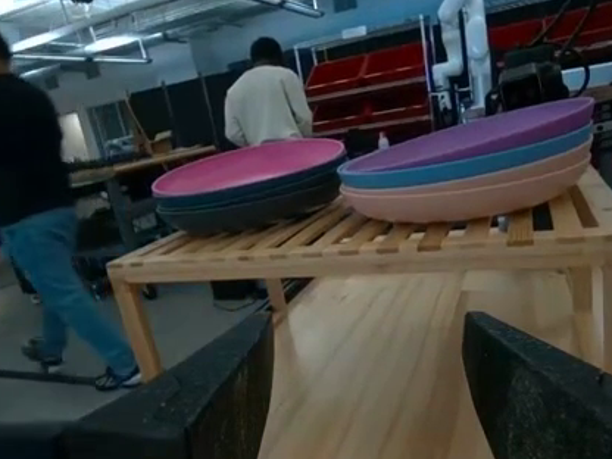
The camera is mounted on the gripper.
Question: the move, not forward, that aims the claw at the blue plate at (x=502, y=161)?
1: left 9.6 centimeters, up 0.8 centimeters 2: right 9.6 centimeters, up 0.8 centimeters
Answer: 2

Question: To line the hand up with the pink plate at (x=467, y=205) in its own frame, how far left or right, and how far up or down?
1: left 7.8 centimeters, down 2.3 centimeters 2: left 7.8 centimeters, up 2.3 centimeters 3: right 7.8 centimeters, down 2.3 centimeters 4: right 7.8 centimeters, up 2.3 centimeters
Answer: 3

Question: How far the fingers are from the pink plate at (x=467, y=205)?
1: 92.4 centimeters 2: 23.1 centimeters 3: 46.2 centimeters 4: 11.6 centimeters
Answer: 2

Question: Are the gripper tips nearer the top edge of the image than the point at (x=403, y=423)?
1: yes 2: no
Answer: 1

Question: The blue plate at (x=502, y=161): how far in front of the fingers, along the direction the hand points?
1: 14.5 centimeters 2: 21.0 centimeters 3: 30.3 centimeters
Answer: 2

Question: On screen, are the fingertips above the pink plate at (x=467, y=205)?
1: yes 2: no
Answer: 2

